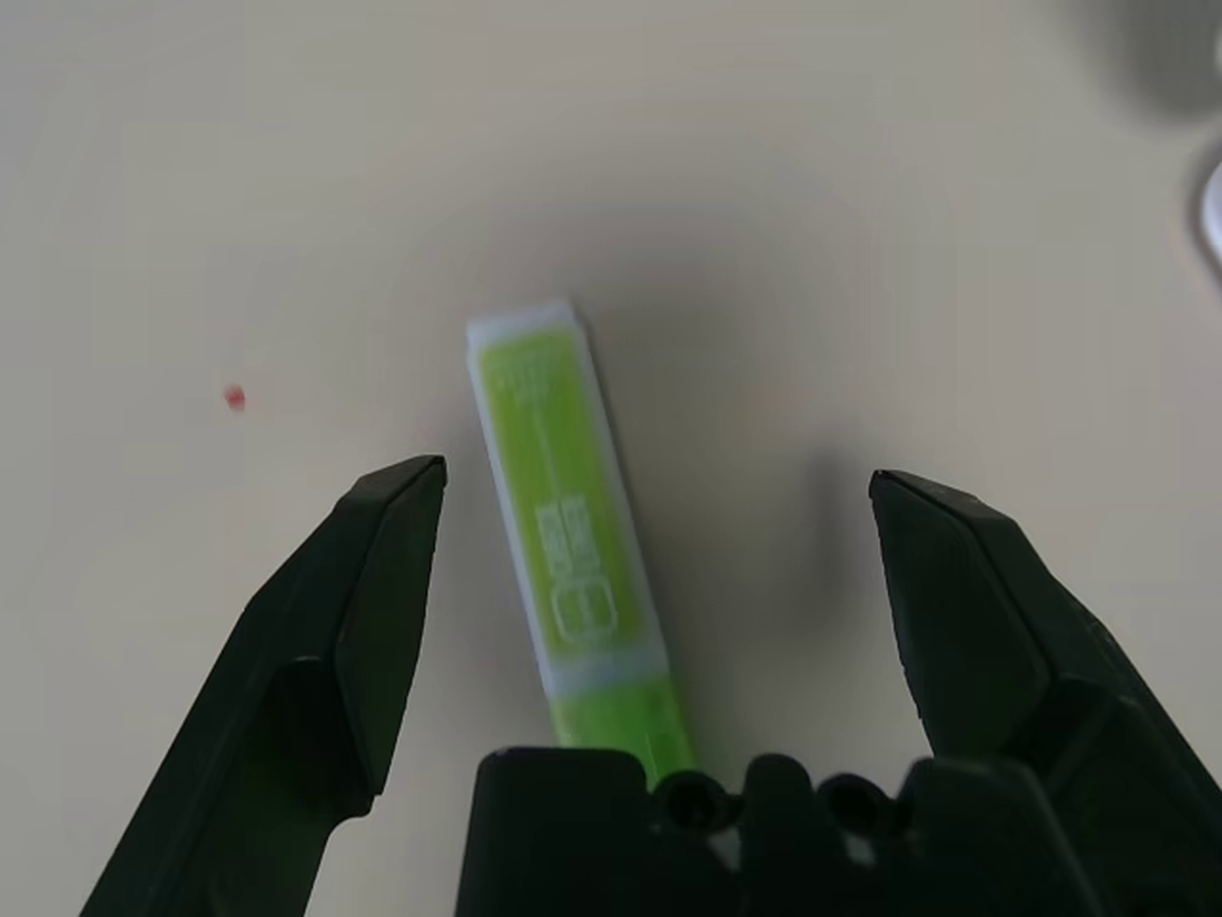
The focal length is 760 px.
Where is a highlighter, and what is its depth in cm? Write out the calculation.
Pixel: (568, 524)
Edges: (513, 563), (634, 533)
Apparent span = sqrt((634 - 513)^2 + (563 - 533)^2) = 125 px
Real span ≈ 2.5 cm
Distance from the camera = focal length * real span / apparent span = 760 * 2.5 / 125 = 15.2 cm
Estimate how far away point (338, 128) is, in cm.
17.4
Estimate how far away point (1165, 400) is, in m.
0.15
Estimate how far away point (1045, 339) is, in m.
0.15
